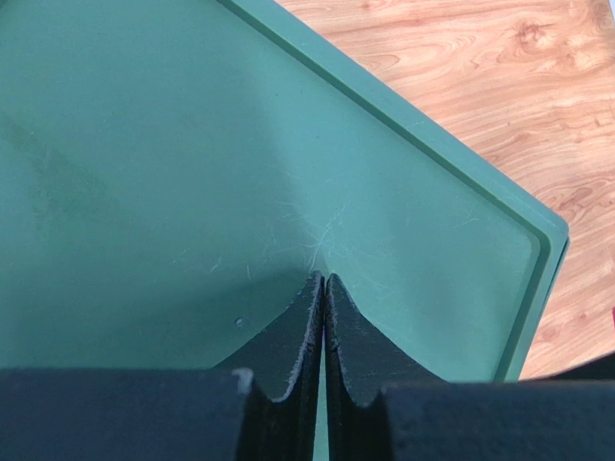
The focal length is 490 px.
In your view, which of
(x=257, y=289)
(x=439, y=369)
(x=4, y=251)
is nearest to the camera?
(x=4, y=251)

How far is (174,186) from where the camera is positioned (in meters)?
0.137

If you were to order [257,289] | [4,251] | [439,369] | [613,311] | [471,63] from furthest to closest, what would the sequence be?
[613,311], [471,63], [439,369], [257,289], [4,251]

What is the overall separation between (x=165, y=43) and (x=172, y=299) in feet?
0.237

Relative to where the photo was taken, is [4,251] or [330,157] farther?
[330,157]

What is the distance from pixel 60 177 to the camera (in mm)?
127

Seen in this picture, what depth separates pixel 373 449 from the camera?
42 mm

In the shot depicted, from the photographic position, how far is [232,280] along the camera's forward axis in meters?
0.141

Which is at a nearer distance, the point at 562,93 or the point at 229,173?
the point at 229,173

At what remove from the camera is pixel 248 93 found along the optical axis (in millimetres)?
147

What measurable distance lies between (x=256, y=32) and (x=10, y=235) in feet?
0.291

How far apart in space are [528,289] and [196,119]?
0.135 metres

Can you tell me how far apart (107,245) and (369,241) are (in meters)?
0.078

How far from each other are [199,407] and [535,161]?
1.684ft

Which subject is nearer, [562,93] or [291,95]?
[291,95]

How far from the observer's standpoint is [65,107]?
128 mm

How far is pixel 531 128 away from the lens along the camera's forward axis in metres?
0.482

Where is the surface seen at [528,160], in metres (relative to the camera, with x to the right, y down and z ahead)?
(0.221, -0.070, 0.477)

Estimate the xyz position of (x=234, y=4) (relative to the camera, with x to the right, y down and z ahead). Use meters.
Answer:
(-0.022, -0.067, 0.144)

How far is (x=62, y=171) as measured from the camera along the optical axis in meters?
0.127

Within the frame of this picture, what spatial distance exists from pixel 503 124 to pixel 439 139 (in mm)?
345

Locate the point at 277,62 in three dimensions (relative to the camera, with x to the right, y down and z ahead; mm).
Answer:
(-9, -52, 152)

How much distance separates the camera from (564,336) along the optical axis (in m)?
0.473
